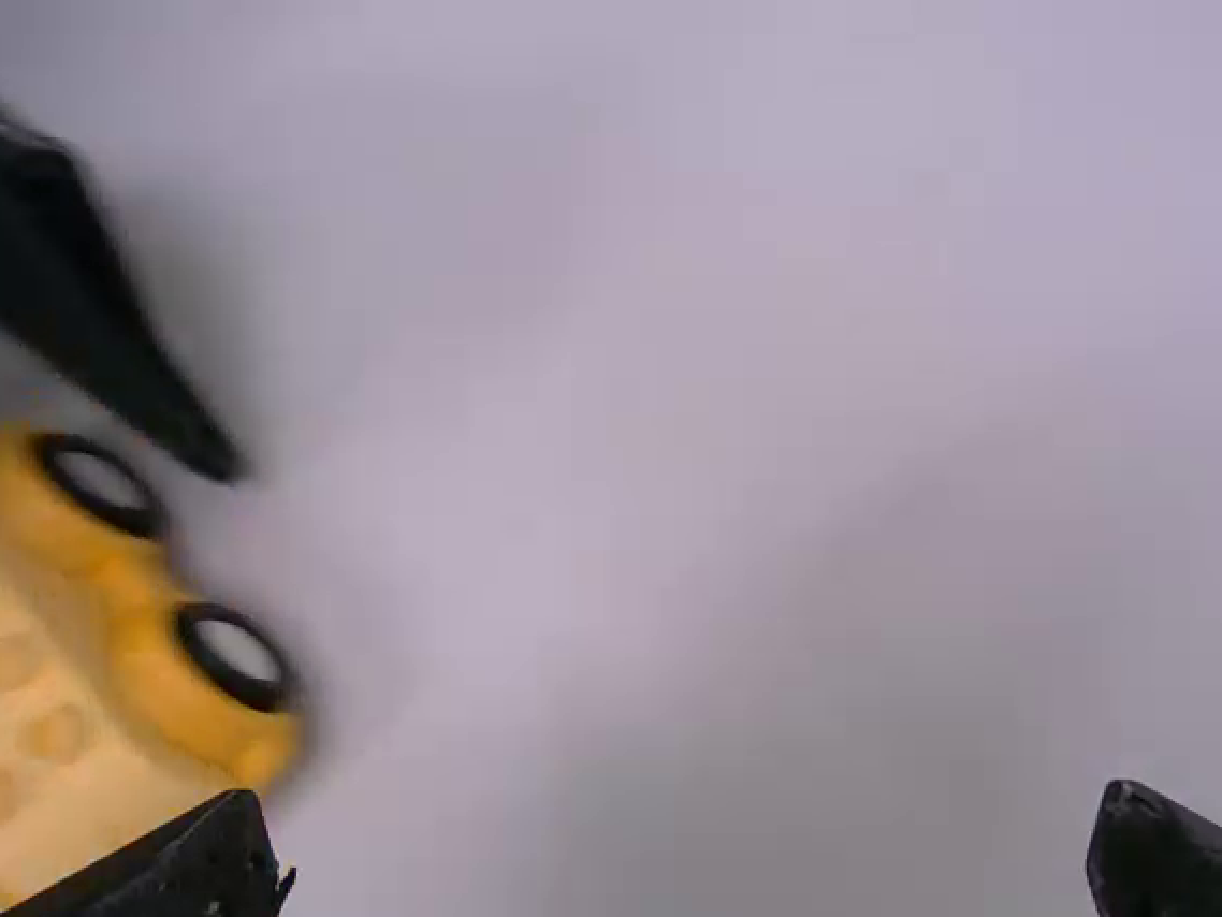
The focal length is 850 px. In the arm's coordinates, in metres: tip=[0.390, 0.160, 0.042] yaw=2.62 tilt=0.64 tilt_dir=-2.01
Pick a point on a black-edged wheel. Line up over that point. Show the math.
Black-edged wheel: at (80, 467)
Going straight down, the gripper lands at: (710, 765)
Error right in the image ≈ -0.124 m
Error up in the image ≈ 0.060 m
Image right, in the arm's axes = (cos(yaw), sin(yaw)) = (cos(2.62), sin(2.62)) = (-0.867, 0.498)
Image up, in the arm's axes = (-sin(yaw), cos(yaw)) = (-0.498, -0.867)
Move = error right * image right + error up * image up = -0.124 * (-0.867, 0.498) + 0.060 * (-0.498, -0.867) = (0.078, -0.114) m
Goal = tip + move = (0.390, 0.160) + (0.078, -0.114) = (0.468, 0.046) m
Distance to move = sqrt(0.078^2 + (-0.114)^2) = 0.138 m
Lined up before the move (within 0.02 m)? 0.138 >= 0.02, so no
